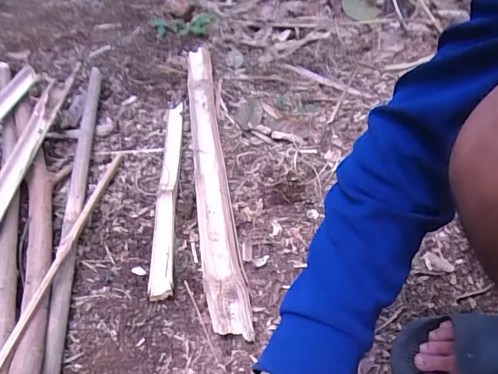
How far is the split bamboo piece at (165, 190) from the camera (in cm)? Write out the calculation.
Edge pixels: (170, 109), (159, 300)
True span: about 27.6 cm
Span in pixels = sqrt((170 - 159)^2 + (300 - 109)^2) = 191 px
Focal length: about 440 px
Depth = focal length * true span / span in pixels = 440 * 27.6 / 191 = 63.6 cm
